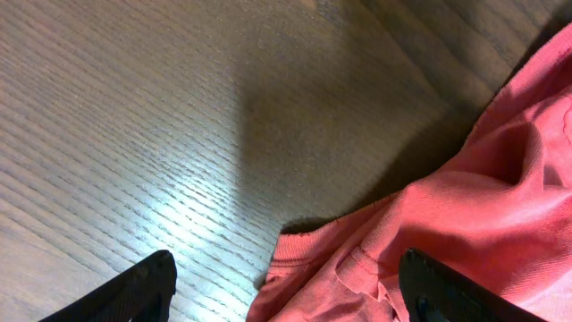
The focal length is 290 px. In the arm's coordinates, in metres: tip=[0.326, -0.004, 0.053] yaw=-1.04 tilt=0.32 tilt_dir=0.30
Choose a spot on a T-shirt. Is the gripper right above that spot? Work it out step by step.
T-shirt: pixel (483, 214)
Where the gripper would land: (277, 206)
Gap right in the image: about 0.095 m
Gap up in the image: about 0.004 m
Image right, in the arm's axes = (cos(yaw), sin(yaw)) = (cos(-1.04), sin(-1.04)) = (0.506, -0.862)
Image up, in the arm's axes = (-sin(yaw), cos(yaw)) = (0.862, 0.506)
Move = gap right * image right + gap up * image up = 0.095 * (0.506, -0.862) + 0.004 * (0.862, 0.506) = (0.052, -0.080) m
Goal = tip + move = (0.326, -0.004) + (0.052, -0.080) = (0.378, -0.084) m
Length of the move = sqrt(0.052^2 + (-0.080)^2) = 0.095 m
Lined up (within 0.02 m)? 0.095 >= 0.02, so no
